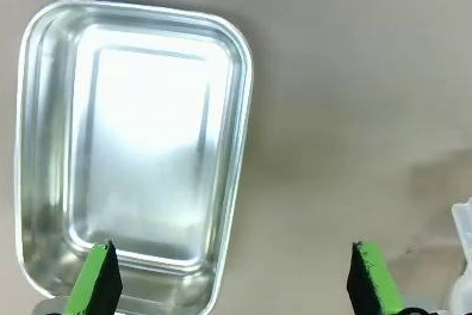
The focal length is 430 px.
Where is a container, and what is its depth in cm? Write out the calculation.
Position in the image: (136, 91)
Endpoints: (15, 147), (239, 175)
Span in pixels = sqrt((239 - 15)^2 + (175 - 147)^2) = 226 px
Real span ≈ 14.2 cm
Depth = focal length * real span / span in pixels = 430 * 14.2 / 226 = 27.0 cm
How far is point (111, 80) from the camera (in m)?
0.285
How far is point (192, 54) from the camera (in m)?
0.270
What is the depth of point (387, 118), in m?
0.255
